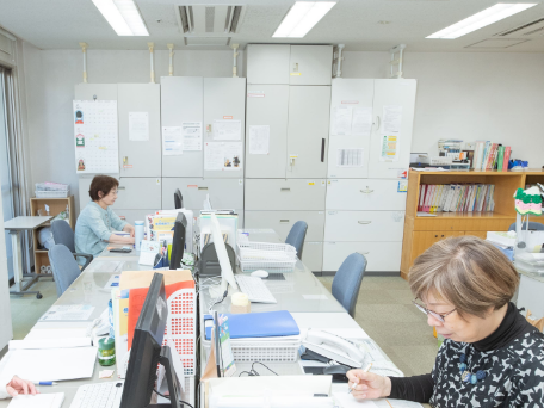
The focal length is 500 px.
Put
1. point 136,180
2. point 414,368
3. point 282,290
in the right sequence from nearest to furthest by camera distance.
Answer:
1. point 282,290
2. point 414,368
3. point 136,180

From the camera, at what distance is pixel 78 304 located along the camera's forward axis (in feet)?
8.34

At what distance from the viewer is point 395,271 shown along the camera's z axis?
6350 mm

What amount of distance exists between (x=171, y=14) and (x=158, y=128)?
1.43m

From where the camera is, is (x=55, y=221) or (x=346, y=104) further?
(x=346, y=104)

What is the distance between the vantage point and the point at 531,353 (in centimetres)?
132

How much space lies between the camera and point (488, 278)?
134 centimetres

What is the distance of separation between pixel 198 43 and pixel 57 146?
215cm

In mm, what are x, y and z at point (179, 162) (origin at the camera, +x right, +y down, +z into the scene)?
(-1092, -474, 5763)

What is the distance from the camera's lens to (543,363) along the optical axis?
130 centimetres

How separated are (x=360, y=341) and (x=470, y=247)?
912mm

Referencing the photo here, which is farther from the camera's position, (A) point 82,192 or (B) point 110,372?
(A) point 82,192

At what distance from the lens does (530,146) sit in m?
6.98

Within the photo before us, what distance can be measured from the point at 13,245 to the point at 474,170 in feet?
17.3

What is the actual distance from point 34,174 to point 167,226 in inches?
134

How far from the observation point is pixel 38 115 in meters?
5.99

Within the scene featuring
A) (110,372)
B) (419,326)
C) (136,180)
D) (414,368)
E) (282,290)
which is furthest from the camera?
(136,180)

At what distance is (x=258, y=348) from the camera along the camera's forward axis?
1838 millimetres

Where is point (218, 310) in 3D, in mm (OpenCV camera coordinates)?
(-266, 531, 2407)

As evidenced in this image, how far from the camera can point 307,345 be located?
1947 mm

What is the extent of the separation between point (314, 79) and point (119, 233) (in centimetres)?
295

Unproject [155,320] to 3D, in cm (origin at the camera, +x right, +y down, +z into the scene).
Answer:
(-30, 30, 122)
